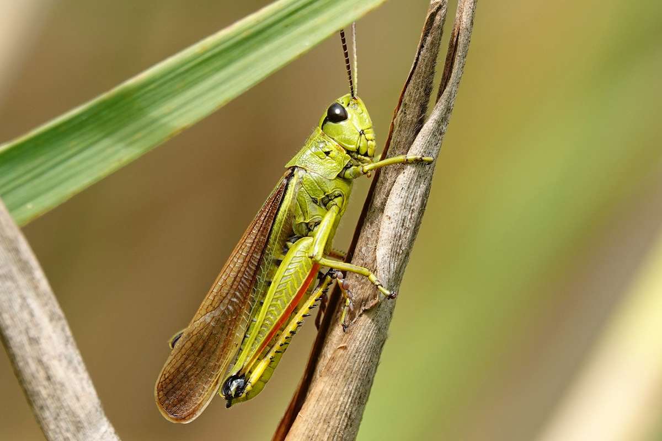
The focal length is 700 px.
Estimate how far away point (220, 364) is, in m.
0.057
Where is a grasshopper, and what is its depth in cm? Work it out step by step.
Position in the image: (276, 268)
Edges: (183, 421), (368, 115)
Apparent size = √((368 - 183)² + (421 - 115)²) = 358 px
Physical size ≈ 3.0 cm
Depth = focal length × physical size / apparent size = 700 × 3.0 / 358 = 5.9 cm
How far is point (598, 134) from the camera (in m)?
0.061
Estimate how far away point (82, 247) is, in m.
0.082
